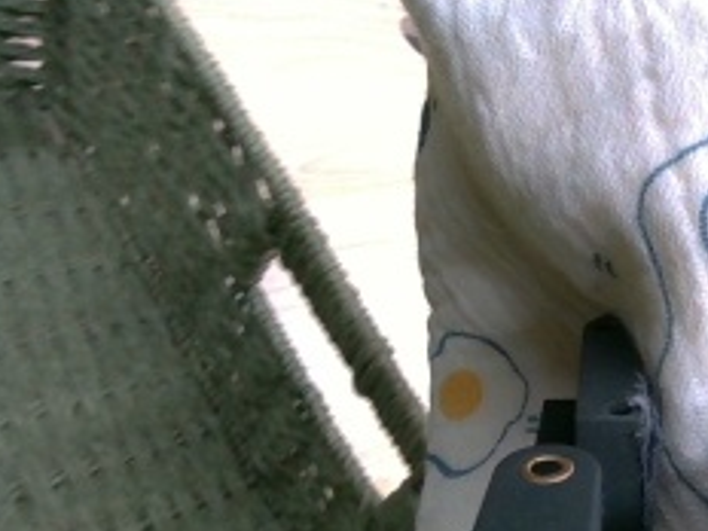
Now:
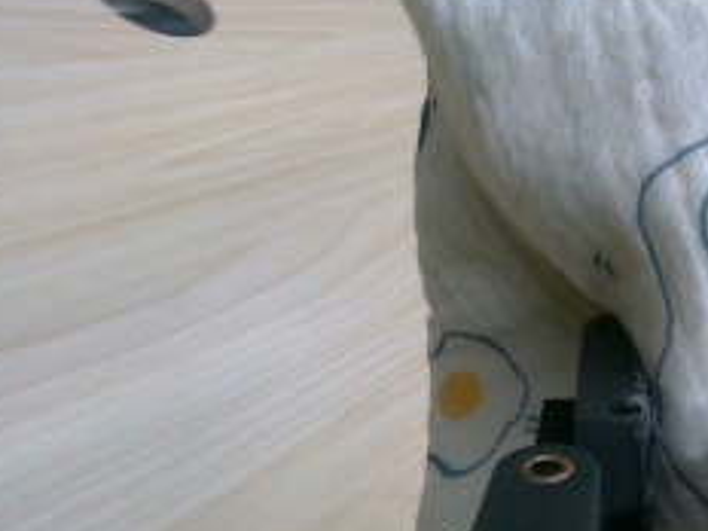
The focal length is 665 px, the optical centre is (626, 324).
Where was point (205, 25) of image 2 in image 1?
hidden
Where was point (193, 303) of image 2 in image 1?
hidden
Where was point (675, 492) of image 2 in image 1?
moved
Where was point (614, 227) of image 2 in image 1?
moved
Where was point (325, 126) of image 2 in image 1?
hidden
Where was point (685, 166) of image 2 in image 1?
moved
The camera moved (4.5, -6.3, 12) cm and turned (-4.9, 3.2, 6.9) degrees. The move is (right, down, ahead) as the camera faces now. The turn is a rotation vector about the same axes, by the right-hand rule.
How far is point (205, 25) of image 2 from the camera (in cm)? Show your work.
In image 1: hidden, so can't triangulate
Estimated depth ≈ 34.8 cm
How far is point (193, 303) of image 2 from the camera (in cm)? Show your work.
In image 1: hidden, so can't triangulate
Estimated depth ≈ 26.1 cm
